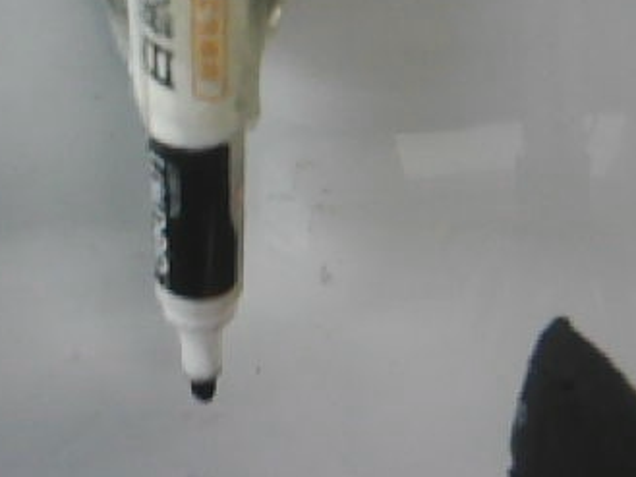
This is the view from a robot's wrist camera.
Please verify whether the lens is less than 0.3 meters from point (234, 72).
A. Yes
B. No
A
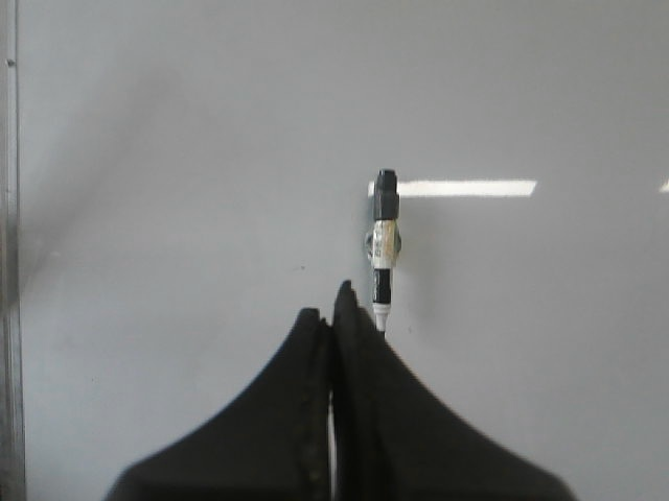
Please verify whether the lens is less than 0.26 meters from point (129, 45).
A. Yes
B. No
B
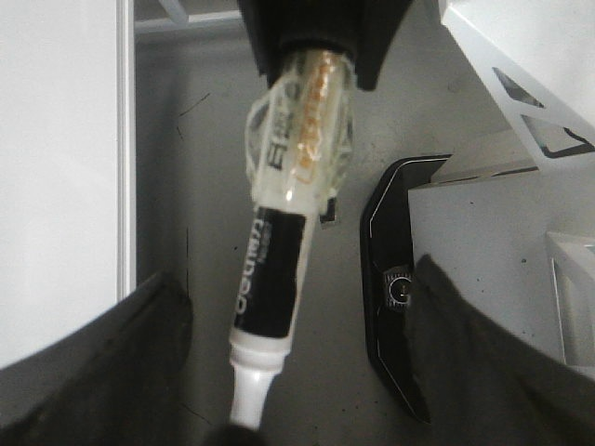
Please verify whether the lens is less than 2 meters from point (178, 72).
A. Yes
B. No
A
